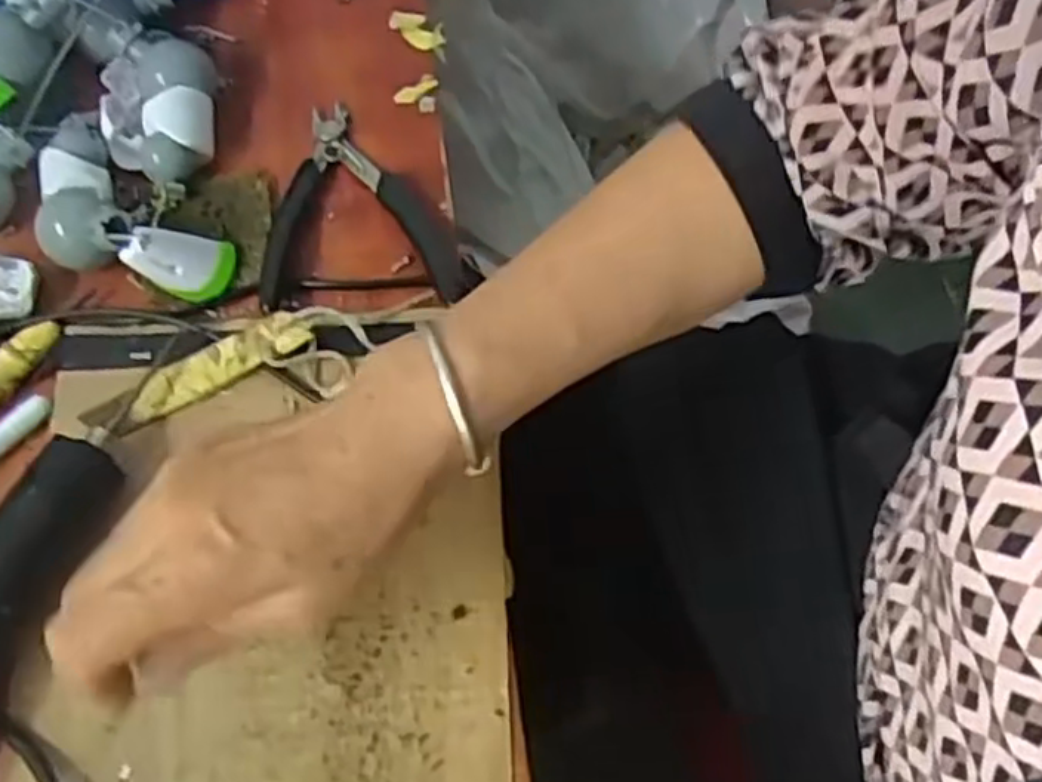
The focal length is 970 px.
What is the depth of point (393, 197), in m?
0.443
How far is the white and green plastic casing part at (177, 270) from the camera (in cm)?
42.4
